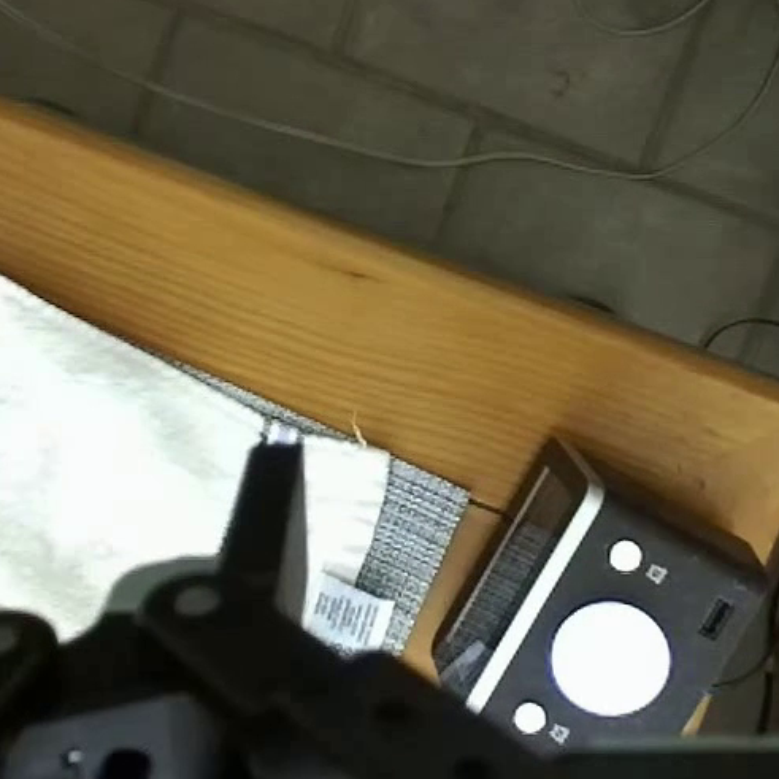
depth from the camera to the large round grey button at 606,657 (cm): 39.4
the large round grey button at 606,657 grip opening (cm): 4.0
